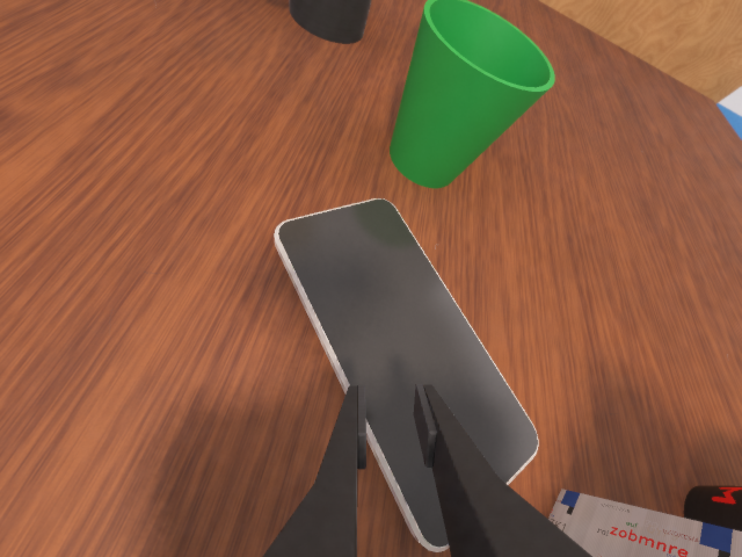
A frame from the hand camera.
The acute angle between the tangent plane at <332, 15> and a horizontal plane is 90 degrees.
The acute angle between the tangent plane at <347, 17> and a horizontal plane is 90 degrees.
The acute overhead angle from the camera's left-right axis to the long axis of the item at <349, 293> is 60 degrees.
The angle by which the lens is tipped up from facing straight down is 31 degrees.
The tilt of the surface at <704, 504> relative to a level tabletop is 81 degrees.
